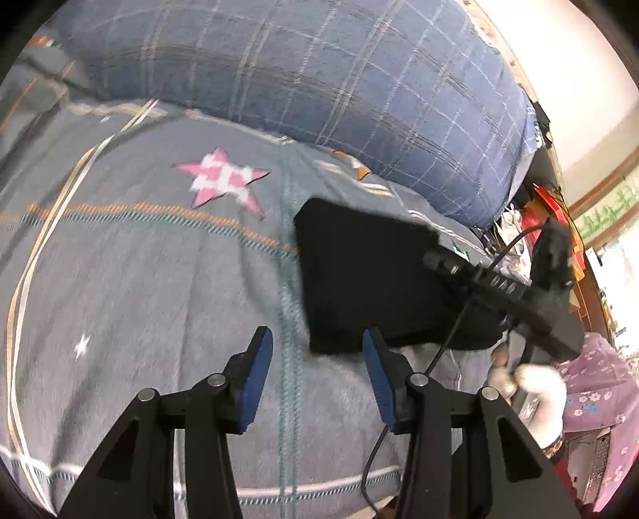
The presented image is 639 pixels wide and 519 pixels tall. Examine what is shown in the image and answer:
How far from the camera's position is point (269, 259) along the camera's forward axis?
19.7 centimetres

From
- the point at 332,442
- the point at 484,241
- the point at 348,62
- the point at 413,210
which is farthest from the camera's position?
the point at 484,241

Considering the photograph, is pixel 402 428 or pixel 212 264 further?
pixel 212 264

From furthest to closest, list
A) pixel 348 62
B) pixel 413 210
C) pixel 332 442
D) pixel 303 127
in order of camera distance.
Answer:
pixel 413 210
pixel 303 127
pixel 348 62
pixel 332 442

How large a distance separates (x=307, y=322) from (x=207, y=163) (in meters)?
0.183

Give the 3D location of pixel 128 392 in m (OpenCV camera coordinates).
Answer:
(-0.117, 0.077, 0.103)

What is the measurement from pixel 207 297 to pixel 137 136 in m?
0.205

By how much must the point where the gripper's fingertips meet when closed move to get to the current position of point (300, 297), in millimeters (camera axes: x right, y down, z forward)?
(-14, -11, 66)

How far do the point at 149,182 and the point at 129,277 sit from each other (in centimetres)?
9.3

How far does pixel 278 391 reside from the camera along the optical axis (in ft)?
0.509

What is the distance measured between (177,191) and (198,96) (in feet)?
0.654

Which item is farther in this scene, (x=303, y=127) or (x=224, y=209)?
(x=303, y=127)

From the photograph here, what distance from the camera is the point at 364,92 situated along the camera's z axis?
310 mm

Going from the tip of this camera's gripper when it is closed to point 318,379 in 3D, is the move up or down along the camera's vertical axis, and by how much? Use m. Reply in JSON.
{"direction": "down", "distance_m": 0.050}

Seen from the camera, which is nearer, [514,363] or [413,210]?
[514,363]

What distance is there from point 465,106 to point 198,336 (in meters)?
0.567

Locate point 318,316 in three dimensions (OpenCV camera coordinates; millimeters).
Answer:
(0, 37, 187)

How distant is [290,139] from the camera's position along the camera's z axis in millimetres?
330

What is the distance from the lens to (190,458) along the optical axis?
0.139 feet

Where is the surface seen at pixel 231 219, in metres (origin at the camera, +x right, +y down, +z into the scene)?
(-0.072, -0.041, 0.196)

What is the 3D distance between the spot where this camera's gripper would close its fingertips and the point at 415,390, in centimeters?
7.0

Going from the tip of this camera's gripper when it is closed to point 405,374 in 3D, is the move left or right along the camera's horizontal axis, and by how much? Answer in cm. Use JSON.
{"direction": "right", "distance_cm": 3.2}

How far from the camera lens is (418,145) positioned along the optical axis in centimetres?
39.7

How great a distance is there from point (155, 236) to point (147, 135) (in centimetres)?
14.6

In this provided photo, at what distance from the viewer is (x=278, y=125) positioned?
0.333 meters

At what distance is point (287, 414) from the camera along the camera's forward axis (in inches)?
5.93

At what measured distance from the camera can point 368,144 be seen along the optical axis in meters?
0.387
